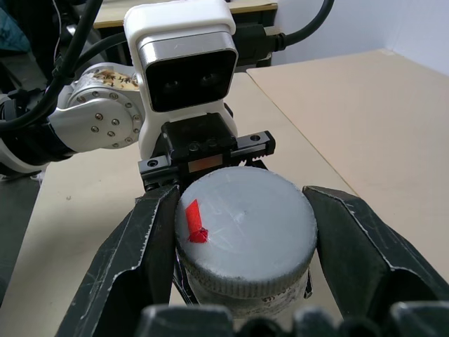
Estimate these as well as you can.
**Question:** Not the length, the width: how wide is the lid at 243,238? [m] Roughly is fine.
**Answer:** 0.04

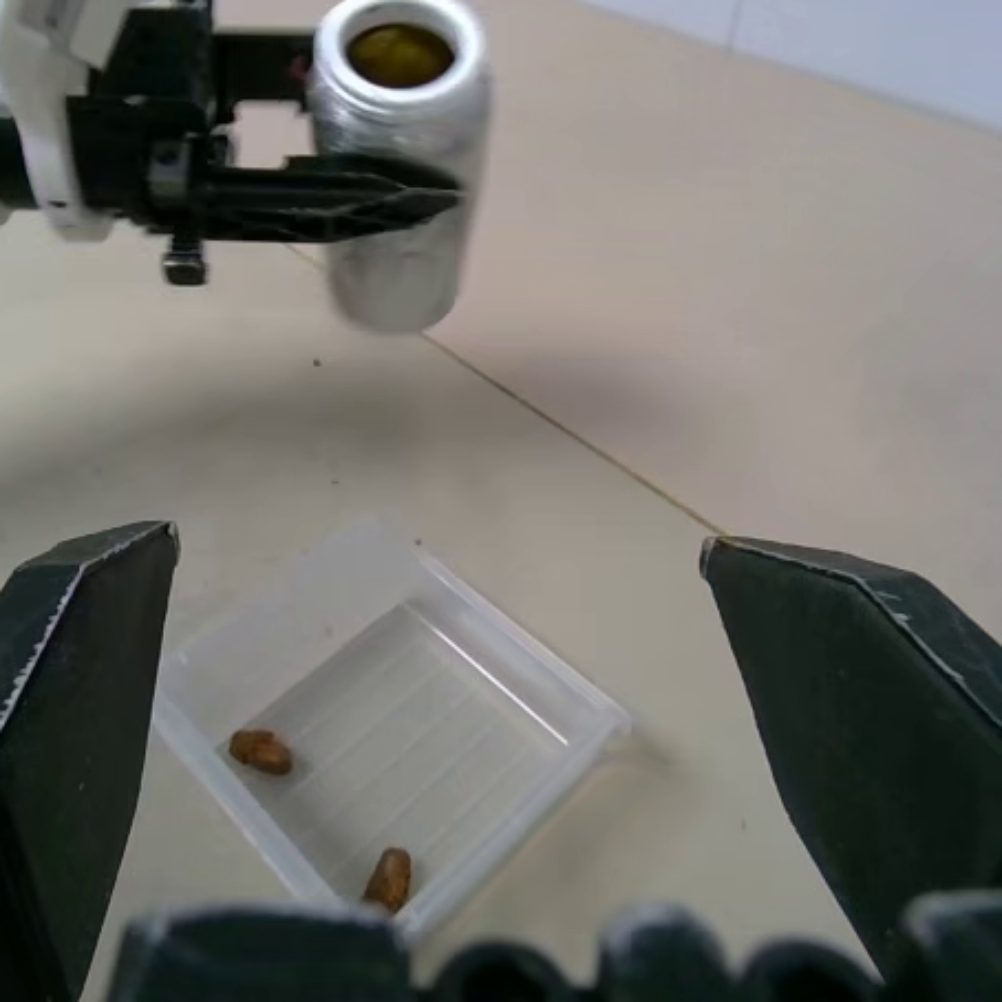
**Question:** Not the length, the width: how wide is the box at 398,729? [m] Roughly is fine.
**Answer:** 0.12

